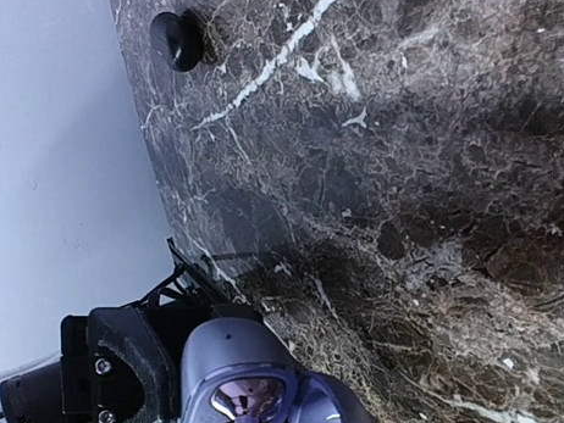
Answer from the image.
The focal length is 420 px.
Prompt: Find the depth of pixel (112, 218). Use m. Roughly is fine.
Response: 0.62

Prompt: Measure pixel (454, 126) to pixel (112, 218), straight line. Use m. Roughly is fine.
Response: 0.60

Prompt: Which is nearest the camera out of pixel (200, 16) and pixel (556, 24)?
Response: pixel (556, 24)

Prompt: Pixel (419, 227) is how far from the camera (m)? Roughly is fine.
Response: 0.15

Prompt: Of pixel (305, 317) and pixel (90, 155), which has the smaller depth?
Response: pixel (305, 317)

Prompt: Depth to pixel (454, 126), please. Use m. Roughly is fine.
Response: 0.12

